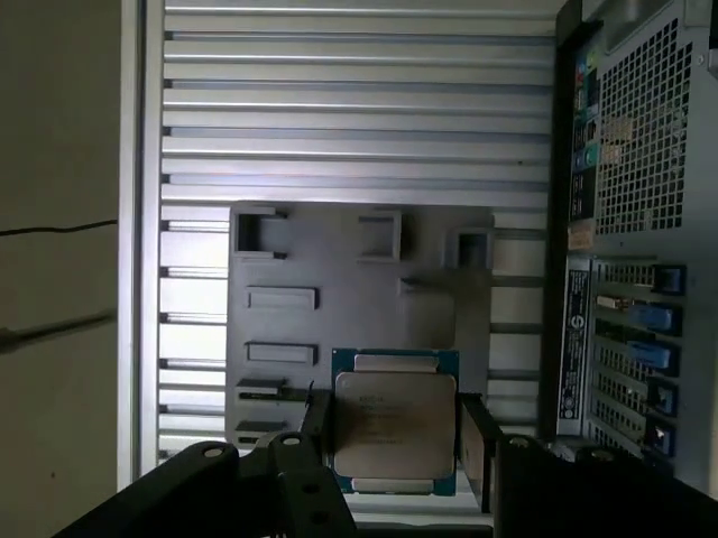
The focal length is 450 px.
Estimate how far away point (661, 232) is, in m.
0.235
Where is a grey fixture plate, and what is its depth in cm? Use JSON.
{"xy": [360, 252], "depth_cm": 36.6}
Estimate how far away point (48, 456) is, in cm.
122.7
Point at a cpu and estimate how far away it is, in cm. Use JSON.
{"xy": [394, 430], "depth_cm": 15.6}
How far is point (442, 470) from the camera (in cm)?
15.6
